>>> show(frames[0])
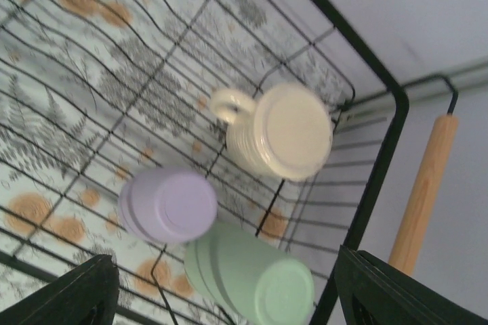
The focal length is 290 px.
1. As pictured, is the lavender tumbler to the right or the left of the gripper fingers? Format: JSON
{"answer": "left"}
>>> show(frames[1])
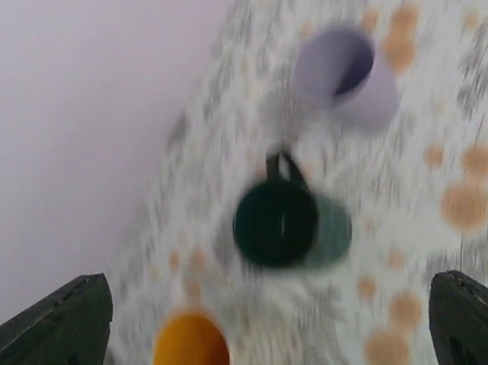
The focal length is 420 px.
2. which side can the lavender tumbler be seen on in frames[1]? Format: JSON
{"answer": "right"}
